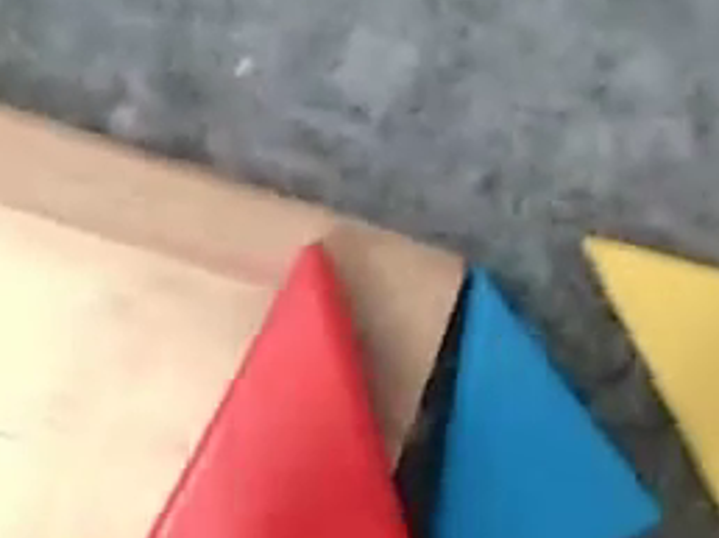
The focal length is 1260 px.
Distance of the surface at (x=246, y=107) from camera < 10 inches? Yes.
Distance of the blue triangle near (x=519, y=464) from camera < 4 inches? No.
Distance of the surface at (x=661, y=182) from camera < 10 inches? Yes.
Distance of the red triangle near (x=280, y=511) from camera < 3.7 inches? No.
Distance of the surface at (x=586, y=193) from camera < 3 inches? No.
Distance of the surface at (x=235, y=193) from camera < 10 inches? Yes.
